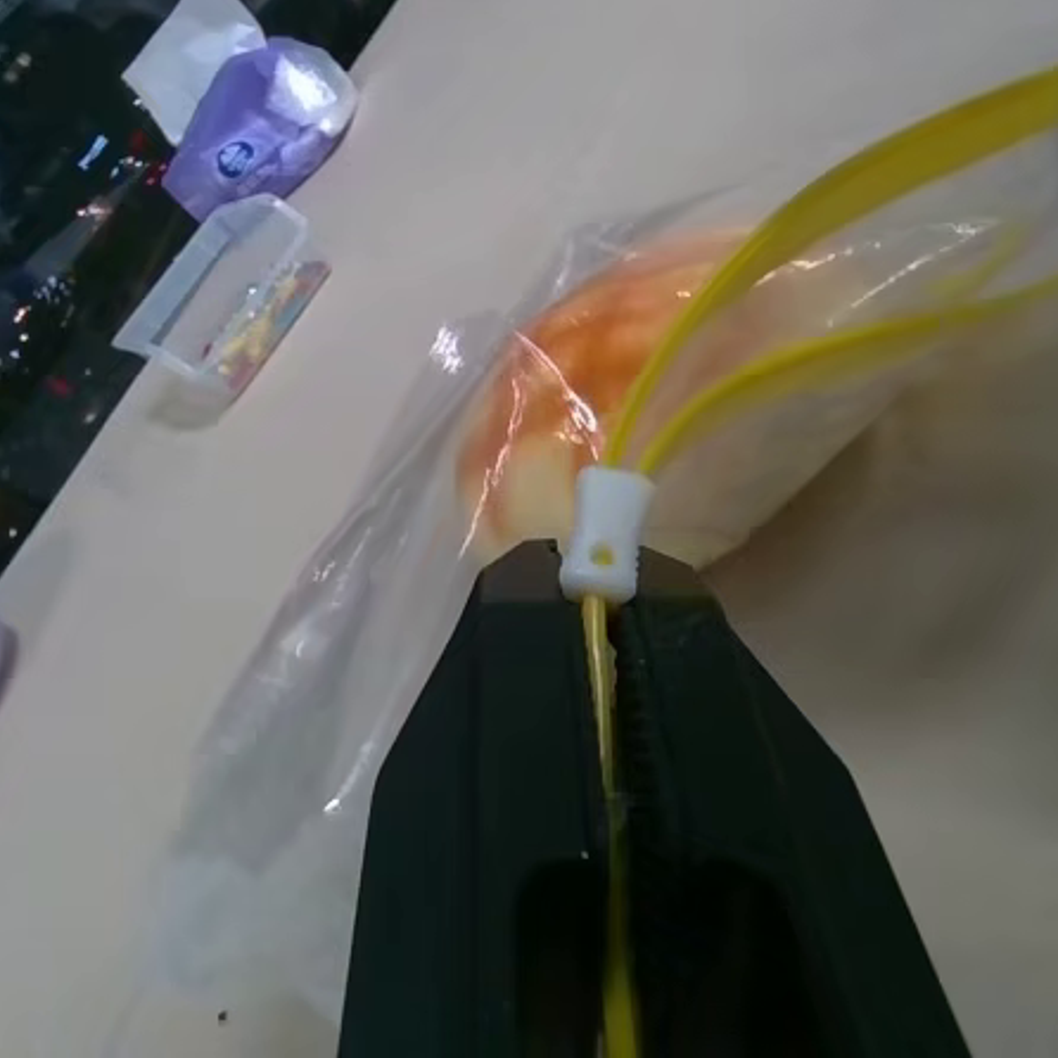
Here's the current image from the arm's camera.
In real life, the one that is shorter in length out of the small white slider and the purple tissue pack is the small white slider.
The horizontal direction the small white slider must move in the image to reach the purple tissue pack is left.
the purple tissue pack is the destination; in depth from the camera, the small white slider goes farther
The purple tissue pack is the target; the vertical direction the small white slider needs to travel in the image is up.
